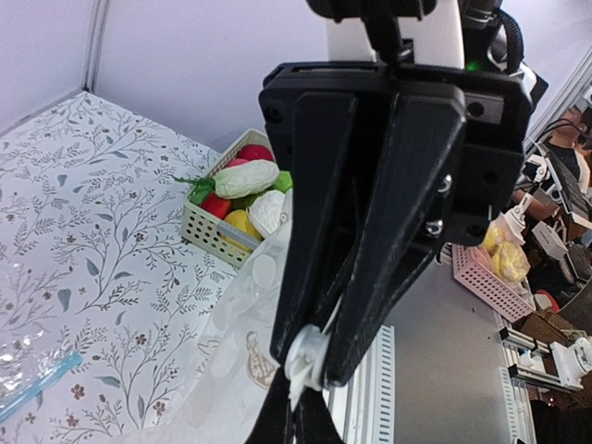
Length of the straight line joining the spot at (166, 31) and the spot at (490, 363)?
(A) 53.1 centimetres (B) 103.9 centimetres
B

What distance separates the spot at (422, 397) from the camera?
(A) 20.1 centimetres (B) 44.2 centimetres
B

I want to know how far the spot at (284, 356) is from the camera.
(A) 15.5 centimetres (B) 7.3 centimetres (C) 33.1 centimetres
B

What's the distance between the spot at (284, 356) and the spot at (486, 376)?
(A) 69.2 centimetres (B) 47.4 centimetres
A

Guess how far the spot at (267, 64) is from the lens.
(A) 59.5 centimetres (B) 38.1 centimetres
A

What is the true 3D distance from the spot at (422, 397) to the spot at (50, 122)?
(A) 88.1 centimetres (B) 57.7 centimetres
A

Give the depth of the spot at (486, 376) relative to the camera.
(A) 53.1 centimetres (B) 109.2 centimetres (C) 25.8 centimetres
A

